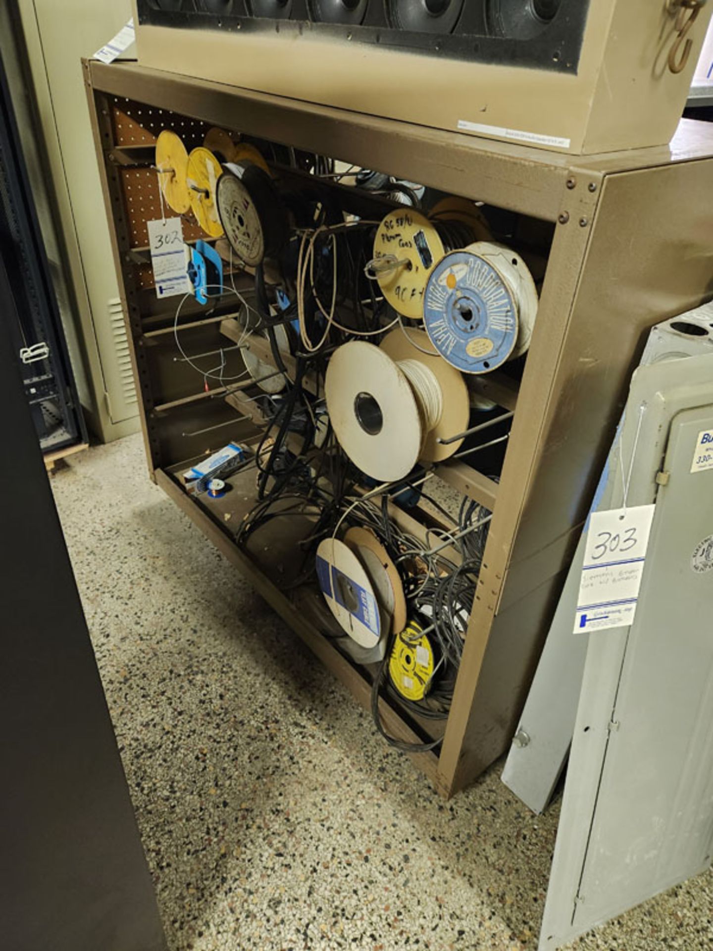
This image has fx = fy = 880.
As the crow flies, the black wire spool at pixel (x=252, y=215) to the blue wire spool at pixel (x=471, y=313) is 0.75 metres.
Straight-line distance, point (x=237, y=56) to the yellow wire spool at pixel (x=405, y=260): 0.59 metres.
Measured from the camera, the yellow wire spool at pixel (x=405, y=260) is 1.80 metres away.
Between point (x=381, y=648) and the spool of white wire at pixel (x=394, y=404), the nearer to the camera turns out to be the spool of white wire at pixel (x=394, y=404).
